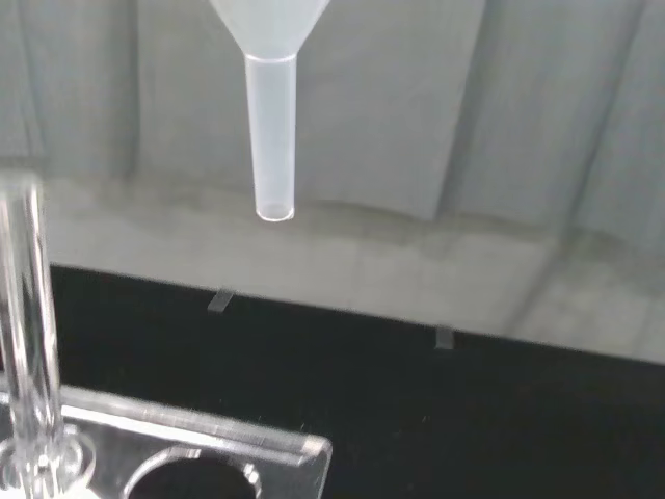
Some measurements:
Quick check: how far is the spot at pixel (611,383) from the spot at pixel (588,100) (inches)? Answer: 11.0 inches
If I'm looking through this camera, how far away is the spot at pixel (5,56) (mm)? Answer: 688 millimeters
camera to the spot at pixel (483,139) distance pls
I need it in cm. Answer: 65.9 centimeters
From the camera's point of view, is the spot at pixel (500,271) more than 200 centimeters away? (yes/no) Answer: no
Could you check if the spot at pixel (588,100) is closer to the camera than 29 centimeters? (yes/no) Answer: no
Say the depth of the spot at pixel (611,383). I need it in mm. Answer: 638 millimeters
